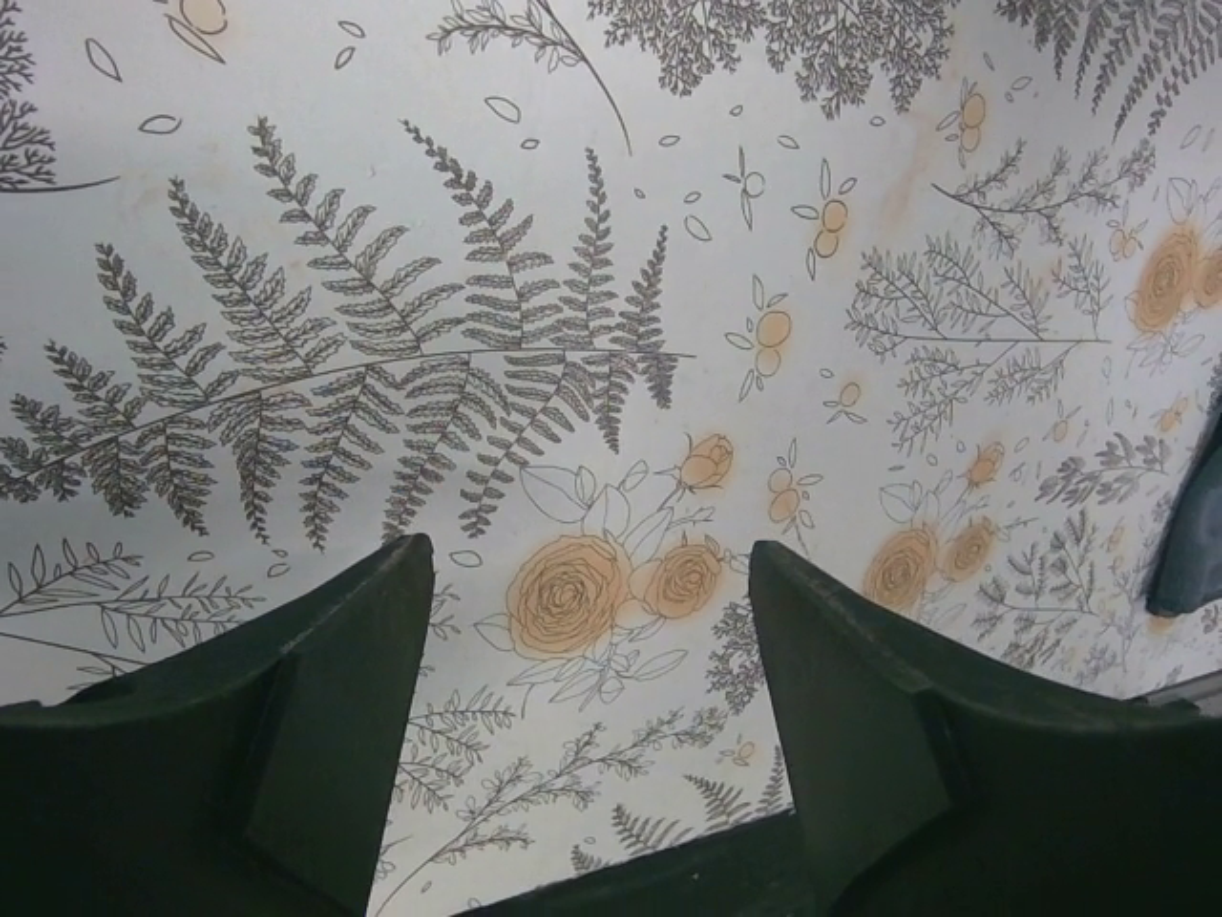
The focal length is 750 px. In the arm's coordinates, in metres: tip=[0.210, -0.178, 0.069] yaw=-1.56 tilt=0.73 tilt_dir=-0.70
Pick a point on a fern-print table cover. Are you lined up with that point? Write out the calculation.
Fern-print table cover: at (600, 295)
Going straight down, the gripper lands at: (487, 475)
Error right in the picture ≈ 0.030 m
Error up in the picture ≈ 0.044 m
Picture right, in the arm's axes = (cos(yaw), sin(yaw)) = (cos(-1.56), sin(-1.56)) = (0.011, -1.000)
Picture up, in the arm's axes = (-sin(yaw), cos(yaw)) = (1.000, 0.011)
Move = error right × picture right + error up × picture up = 0.030 × (0.011, -1.000) + 0.044 × (1.000, 0.011) = (0.044, -0.030) m
Target = tip + move = (0.210, -0.178) + (0.044, -0.030) = (0.254, -0.208) m
Distance to move = √(0.044² + (-0.030)²) = 0.053 m
Lined up (within 0.02 m)? 0.053 ≥ 0.02, so no
